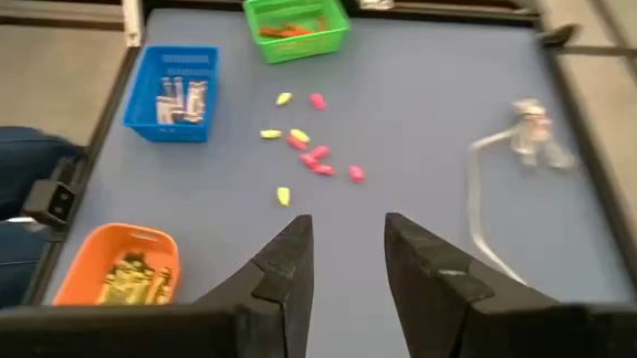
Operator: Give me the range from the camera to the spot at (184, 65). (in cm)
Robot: 57.5
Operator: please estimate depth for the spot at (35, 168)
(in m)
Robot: 0.522
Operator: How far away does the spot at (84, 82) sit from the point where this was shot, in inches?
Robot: 60.3
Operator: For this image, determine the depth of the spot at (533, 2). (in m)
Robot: 0.708
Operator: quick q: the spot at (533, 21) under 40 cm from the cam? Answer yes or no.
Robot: No.
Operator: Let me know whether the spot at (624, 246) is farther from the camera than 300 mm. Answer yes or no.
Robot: Yes.
